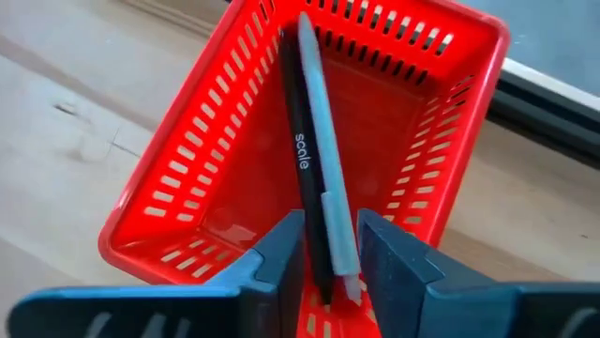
The gripper's remaining advance to be level with the black pen near (299, 161) is 4.7cm.
The left-right offset of the black pen near (299, 161) with respect to the end effector is 1.4cm left.
To land the fingertips on the light blue pen near (326, 161), translate the gripper 0.1cm left, 0.9cm up and 4.1cm forward.
In the tool frame, the black pen near (299, 161)'s up/down displacement from the approach line is 0.6cm up.
